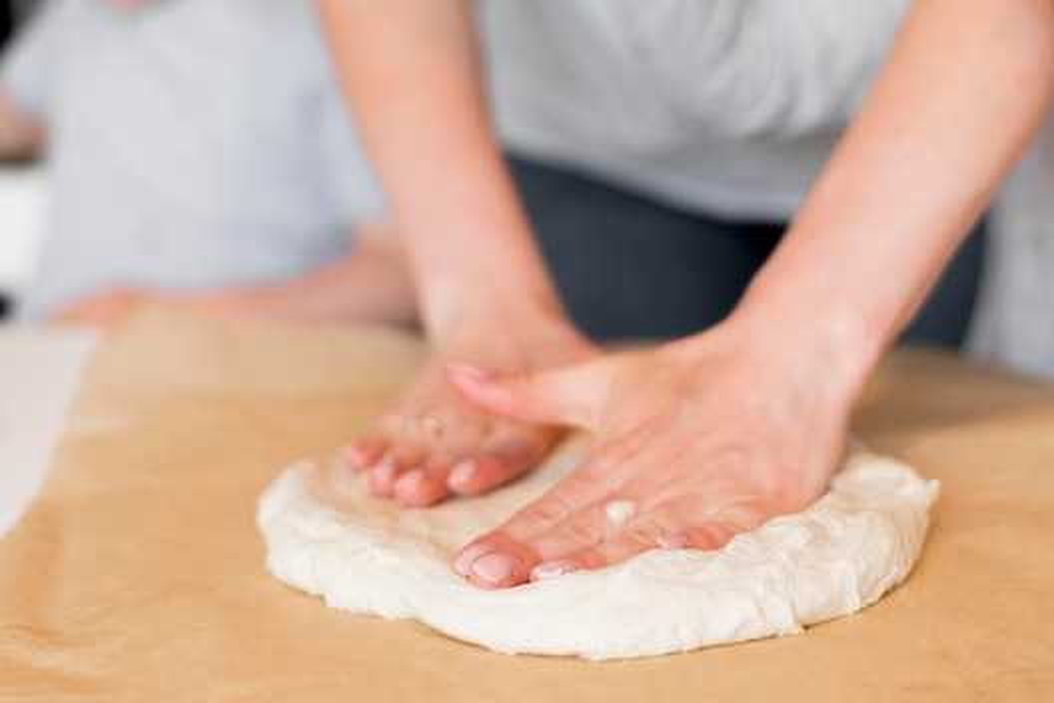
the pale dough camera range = 97 cm
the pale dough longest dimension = 27 cm
